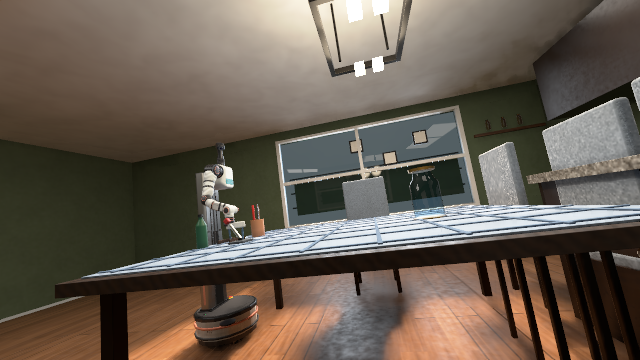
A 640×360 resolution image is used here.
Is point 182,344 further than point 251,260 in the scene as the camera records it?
Yes

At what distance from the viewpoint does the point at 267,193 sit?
5.16m

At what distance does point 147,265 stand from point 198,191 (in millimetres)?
1161

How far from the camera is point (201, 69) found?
2.83m

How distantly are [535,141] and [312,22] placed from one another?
14.140ft

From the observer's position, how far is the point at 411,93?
4228mm

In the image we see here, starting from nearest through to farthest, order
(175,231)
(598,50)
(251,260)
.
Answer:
(251,260) → (598,50) → (175,231)

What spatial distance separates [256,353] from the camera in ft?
5.60

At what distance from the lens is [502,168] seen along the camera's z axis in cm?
199.3

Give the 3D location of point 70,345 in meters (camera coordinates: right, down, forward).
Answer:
(-2.312, 1.533, 2.283)

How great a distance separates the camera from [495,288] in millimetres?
2263

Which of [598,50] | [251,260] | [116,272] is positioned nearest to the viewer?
[251,260]

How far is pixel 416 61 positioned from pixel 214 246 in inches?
128.87

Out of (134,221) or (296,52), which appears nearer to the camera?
(296,52)

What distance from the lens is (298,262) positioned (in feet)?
2.37

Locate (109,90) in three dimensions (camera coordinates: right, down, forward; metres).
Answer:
(-2.557, -1.087, 2.993)

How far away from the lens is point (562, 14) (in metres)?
2.73

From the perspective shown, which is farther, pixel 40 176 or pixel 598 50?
pixel 40 176

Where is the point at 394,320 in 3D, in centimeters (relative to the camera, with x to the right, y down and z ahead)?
(57.8, 109.0, 191.2)

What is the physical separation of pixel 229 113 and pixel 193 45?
5.355ft

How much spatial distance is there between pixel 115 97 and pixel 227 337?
323.4 centimetres

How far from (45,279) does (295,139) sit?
16.004 ft

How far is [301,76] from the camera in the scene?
3.25 m
